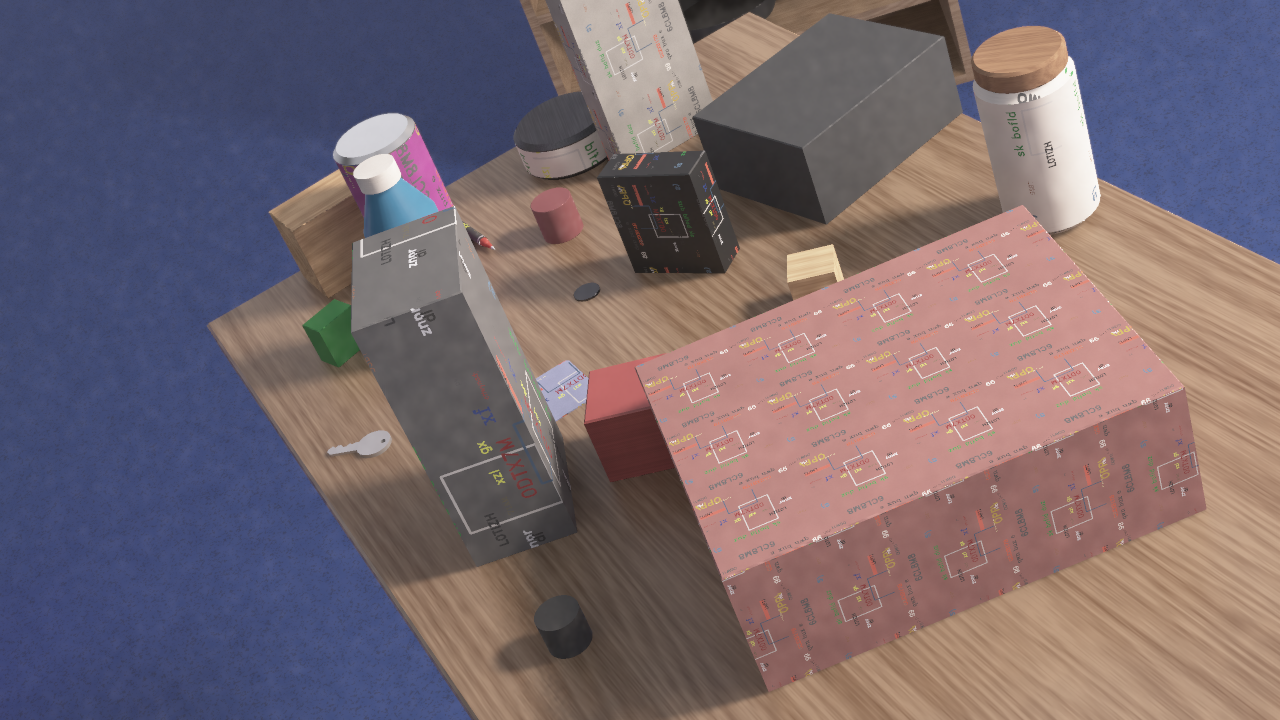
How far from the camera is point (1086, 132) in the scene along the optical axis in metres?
1.10

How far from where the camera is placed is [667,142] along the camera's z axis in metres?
1.37

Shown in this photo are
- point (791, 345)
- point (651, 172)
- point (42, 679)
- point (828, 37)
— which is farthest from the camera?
point (42, 679)

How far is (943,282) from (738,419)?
146 mm

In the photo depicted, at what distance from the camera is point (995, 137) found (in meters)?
1.09

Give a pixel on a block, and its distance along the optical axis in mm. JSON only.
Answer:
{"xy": [332, 333], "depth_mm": 1270}

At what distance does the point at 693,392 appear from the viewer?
0.97 m

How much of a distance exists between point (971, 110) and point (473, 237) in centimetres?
175.9

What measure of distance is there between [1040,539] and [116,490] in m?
2.27

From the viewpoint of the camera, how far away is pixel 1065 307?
0.93 meters

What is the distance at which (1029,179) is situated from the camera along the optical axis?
109.6 centimetres

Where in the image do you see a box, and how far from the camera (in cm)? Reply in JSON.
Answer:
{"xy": [829, 115], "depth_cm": 120.3}

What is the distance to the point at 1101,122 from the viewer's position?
9.123ft

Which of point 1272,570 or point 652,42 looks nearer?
point 1272,570

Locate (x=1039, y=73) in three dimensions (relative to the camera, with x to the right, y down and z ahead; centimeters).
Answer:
(24.5, -17.5, 105.2)

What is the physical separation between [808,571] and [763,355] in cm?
16.2

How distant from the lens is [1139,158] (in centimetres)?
267.0

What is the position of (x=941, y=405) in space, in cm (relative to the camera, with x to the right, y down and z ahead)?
(15.7, 2.4, 89.6)

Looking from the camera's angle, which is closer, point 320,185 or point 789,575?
point 789,575
